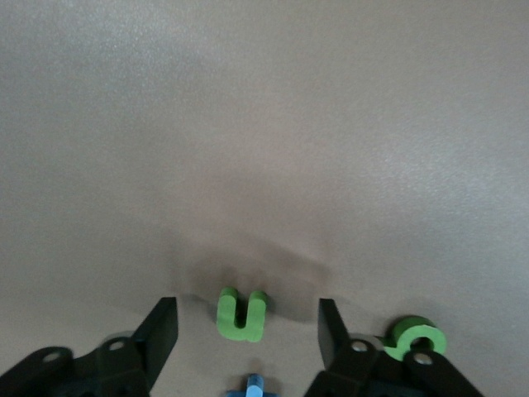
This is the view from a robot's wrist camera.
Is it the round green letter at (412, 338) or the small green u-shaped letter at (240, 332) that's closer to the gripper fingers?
small green u-shaped letter
